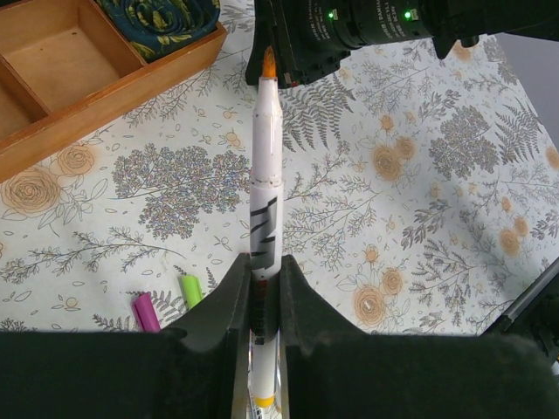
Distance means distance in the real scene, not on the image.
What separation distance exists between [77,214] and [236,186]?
139 millimetres

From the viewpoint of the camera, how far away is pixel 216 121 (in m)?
0.370

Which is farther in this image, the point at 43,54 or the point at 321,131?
the point at 321,131

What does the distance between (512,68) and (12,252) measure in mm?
750

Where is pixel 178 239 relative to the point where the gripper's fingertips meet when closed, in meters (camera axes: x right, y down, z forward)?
(-0.082, 0.005, 0.175)

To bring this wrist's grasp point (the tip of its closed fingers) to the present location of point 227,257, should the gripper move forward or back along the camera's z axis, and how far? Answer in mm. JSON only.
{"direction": "forward", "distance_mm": 190}

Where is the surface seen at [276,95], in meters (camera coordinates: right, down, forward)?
(-0.001, -0.030, 0.098)

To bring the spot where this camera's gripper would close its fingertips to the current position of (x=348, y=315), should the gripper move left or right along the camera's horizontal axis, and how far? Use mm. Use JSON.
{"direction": "right", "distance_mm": 75}

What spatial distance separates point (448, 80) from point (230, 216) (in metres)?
0.408

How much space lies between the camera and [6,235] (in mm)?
269

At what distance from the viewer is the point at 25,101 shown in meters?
0.279

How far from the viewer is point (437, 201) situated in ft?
1.567

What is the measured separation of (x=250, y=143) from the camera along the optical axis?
1.248 feet

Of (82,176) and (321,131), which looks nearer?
(82,176)

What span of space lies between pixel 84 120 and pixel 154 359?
30.3 centimetres

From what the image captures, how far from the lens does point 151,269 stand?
30.8 cm

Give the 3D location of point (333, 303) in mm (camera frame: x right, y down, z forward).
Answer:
(53, 93, 374)

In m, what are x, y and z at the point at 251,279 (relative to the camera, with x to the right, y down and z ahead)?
(-0.008, 0.021, 0.114)

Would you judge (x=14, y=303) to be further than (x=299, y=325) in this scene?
Yes

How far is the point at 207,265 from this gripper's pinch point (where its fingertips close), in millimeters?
191

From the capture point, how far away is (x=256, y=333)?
11.7 cm

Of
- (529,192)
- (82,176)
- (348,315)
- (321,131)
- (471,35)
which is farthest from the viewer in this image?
(529,192)

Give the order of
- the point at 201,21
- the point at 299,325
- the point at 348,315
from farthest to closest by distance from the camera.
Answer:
the point at 348,315 → the point at 201,21 → the point at 299,325

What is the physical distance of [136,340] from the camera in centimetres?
3.3

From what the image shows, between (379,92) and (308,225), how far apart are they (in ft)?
0.710

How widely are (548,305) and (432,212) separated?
201mm

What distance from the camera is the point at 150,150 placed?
333 millimetres
